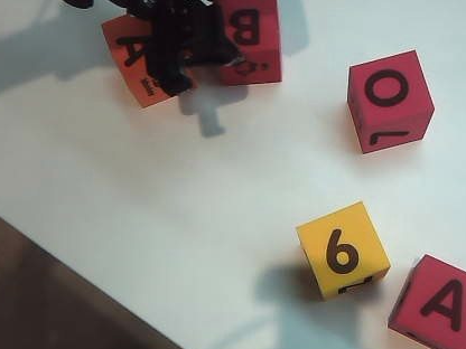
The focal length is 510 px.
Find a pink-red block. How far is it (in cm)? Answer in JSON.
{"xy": [441, 309], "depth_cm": 33.0}
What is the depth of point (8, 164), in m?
0.435
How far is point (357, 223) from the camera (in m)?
0.349
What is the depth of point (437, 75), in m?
0.427
